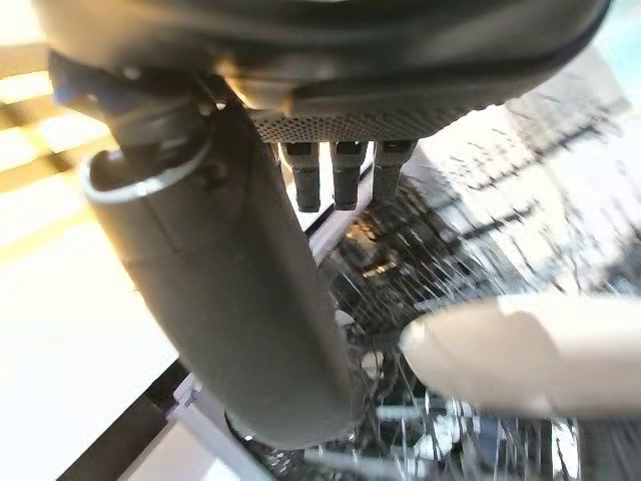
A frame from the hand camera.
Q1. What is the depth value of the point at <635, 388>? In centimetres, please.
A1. 15.7 centimetres

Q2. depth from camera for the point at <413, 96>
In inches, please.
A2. 2.4 inches

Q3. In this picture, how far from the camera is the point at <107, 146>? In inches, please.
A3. 19.0 inches

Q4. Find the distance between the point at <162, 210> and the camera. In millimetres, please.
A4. 50 millimetres

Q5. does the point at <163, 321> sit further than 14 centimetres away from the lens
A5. No

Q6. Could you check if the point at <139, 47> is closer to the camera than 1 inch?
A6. No

